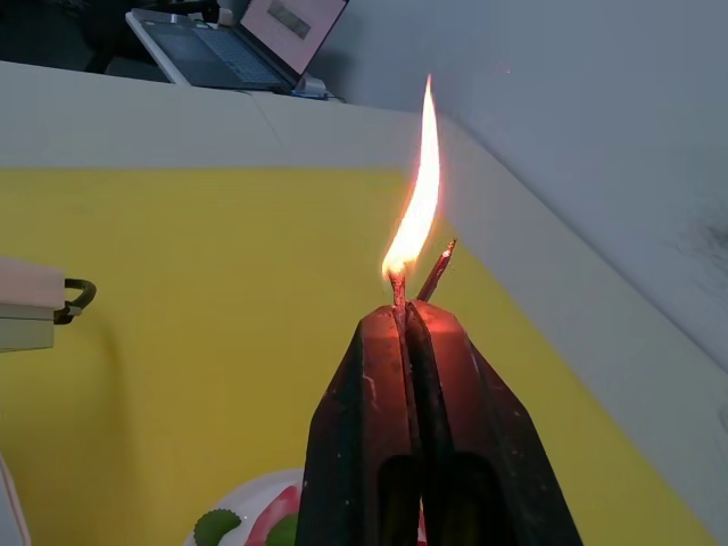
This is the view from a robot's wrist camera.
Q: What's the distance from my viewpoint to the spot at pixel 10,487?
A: 183 millimeters.
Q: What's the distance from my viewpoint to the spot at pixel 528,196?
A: 682 millimeters.
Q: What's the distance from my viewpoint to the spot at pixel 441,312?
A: 86 millimeters.
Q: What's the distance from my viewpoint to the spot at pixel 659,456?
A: 368 millimeters.
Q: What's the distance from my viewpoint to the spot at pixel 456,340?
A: 76 millimeters.
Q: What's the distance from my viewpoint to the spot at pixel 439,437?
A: 62 millimeters.
